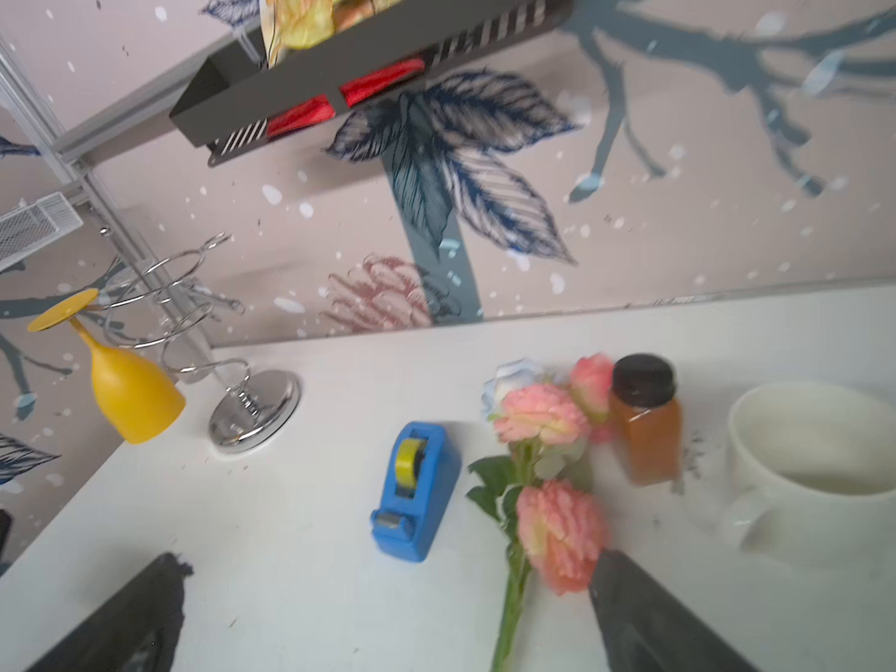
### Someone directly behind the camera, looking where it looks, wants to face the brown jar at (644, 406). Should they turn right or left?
Right.

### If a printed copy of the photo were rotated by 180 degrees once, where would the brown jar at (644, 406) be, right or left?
Left.

